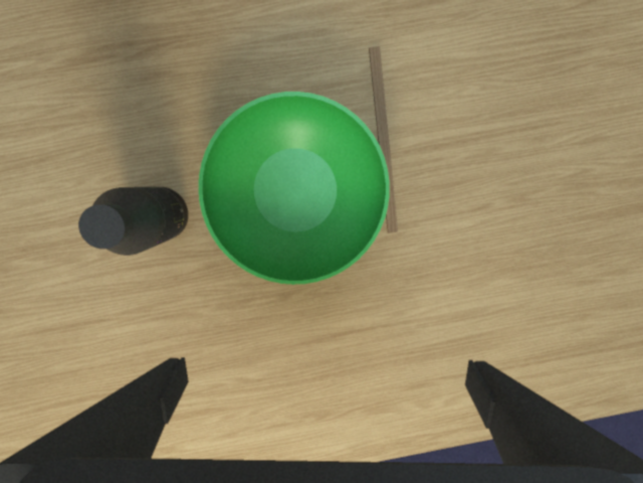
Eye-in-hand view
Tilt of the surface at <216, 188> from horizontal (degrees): 55 degrees
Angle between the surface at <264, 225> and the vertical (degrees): 64 degrees
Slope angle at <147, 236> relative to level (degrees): 59 degrees
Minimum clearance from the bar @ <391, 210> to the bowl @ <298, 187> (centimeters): 2.1 cm
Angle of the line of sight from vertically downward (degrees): 10 degrees
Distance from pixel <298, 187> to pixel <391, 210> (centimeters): 9.2 cm
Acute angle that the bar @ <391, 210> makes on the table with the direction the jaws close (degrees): 83 degrees
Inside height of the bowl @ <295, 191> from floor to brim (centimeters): 4.5 cm
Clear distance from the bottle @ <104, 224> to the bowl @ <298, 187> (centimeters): 2.5 cm
